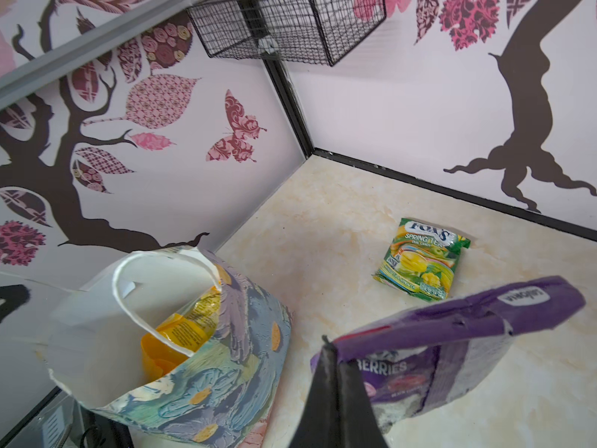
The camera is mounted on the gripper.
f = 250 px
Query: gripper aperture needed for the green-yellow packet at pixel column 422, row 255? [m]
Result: Somewhere near 0.119 m.
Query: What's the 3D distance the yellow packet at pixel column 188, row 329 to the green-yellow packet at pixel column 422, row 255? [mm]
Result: I get 375 mm.
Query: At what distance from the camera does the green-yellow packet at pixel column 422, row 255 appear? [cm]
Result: Estimated at 44.7 cm.
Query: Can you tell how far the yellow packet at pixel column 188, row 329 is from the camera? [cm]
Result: Its depth is about 33.3 cm.
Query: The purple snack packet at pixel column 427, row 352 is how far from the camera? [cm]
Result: Its depth is about 9.7 cm.
